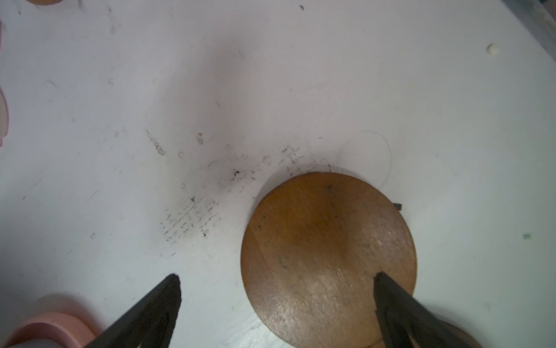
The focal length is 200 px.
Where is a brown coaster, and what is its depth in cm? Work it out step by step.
Position in the image: (325, 235)
Edge pixels: (240, 259), (416, 259)
Apparent size = 416 - 240 = 176 px
True size ~ 10.9 cm
Depth = focal length * true size / apparent size = 200 * 10.9 / 176 = 12.4 cm
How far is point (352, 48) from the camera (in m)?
0.125
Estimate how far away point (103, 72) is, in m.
0.141
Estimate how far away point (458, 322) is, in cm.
12.7
